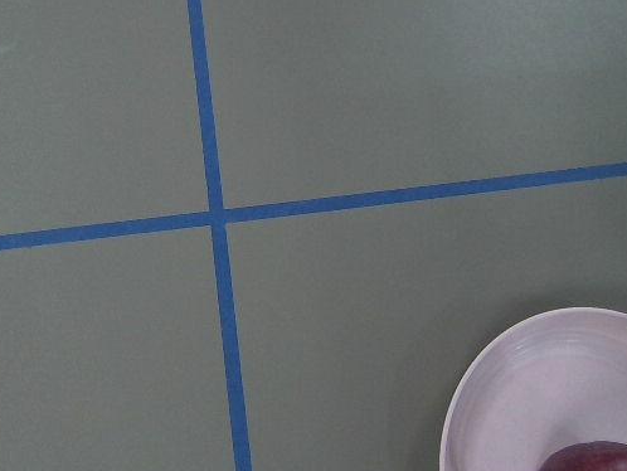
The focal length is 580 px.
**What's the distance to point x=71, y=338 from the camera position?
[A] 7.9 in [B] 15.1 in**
B

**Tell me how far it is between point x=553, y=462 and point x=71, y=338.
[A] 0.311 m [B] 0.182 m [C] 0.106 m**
A

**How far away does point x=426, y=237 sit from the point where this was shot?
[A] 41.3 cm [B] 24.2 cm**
A

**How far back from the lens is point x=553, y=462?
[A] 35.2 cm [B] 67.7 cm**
A

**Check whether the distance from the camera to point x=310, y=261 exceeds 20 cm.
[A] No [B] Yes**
B

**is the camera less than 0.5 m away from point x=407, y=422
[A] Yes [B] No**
A

